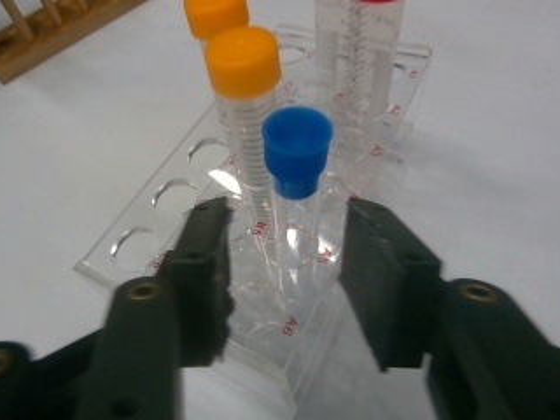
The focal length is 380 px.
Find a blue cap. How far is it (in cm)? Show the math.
Position in the image: (298, 128)
Endpoints: (297, 107), (297, 198)
Size in pixels = 198 - 107 = 91 px
Physical size ≈ 1.9 cm
Distance = focal length × physical size / size in pixels = 380 × 1.9 / 91 = 7.9 cm
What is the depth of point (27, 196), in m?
0.254
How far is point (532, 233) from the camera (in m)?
0.187
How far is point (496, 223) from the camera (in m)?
0.193
